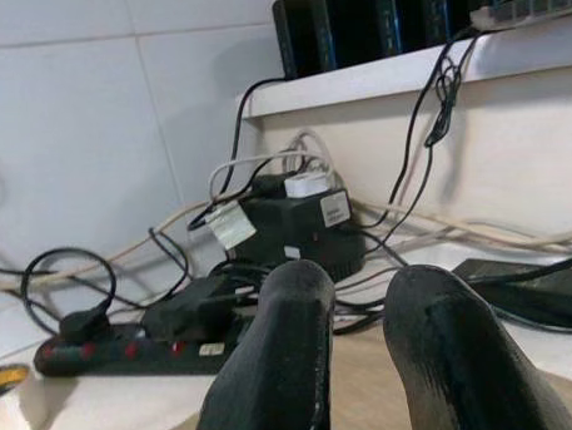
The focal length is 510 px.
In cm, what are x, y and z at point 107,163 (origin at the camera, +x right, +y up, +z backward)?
(-23.0, 6.6, -66.7)

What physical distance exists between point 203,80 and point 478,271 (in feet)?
1.535

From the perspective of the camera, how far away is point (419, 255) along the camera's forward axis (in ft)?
1.774

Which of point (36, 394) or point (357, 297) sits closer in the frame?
point (36, 394)

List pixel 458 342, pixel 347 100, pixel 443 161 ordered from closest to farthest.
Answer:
pixel 458 342 < pixel 443 161 < pixel 347 100

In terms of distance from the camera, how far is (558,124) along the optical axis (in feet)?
1.326

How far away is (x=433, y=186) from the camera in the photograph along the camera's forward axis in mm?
534

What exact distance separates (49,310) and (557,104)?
0.604 meters

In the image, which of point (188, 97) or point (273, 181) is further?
point (188, 97)

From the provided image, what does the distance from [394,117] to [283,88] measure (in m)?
0.184

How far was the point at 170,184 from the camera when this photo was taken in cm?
71.1

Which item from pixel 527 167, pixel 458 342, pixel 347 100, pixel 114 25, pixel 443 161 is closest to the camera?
pixel 458 342

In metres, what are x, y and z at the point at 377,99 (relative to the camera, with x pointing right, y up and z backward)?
(0.103, 0.130, -0.569)

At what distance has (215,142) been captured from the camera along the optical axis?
742mm

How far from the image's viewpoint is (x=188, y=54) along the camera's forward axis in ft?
2.346

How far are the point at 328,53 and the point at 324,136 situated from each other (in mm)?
103

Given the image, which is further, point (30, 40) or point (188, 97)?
point (188, 97)

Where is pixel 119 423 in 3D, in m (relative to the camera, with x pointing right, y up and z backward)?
(-0.139, -0.173, -0.421)

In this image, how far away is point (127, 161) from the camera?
2.232 ft

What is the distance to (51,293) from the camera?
0.637 metres

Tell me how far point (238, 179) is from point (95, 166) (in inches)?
7.25

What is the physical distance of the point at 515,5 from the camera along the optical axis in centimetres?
35.0

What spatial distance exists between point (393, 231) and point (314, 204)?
100mm
